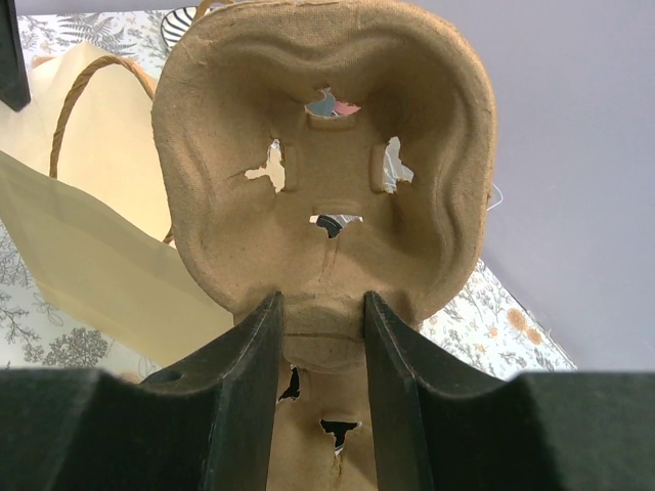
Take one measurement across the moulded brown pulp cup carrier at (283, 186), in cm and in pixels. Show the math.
Actual size ~ 10.3 cm
Opposite edges: (166, 188), (490, 184)
Size in pixels = sqrt((490 - 166)**2 + (188 - 184)**2) = 324 px
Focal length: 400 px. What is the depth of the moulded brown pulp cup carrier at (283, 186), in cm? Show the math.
Depth = focal length * actual size / size in pixels = 400 * 10.3 / 324 = 12.7 cm
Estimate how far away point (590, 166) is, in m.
0.575
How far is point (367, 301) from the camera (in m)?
0.134
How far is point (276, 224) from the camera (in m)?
0.171
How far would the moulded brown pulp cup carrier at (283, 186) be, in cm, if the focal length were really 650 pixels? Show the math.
Depth = focal length * actual size / size in pixels = 650 * 10.3 / 324 = 20.7 cm
